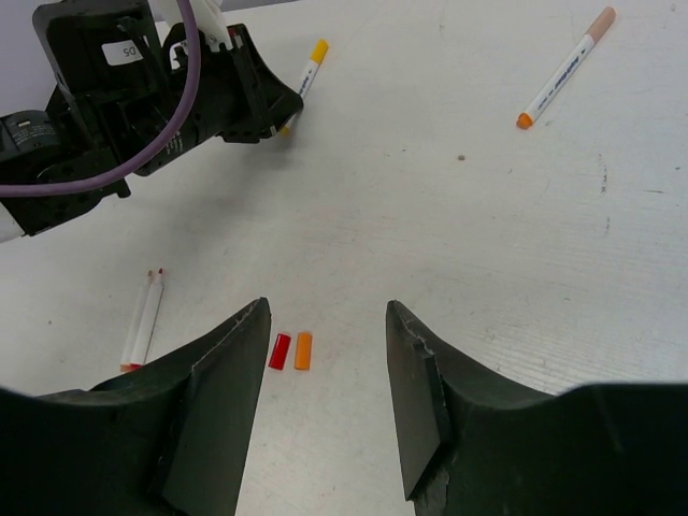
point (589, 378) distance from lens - 10.7 inches.
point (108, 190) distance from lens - 12.1 inches.
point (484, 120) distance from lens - 14.6 inches.
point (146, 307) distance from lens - 17.8 inches.
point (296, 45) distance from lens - 20.3 inches.
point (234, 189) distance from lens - 18.6 inches.
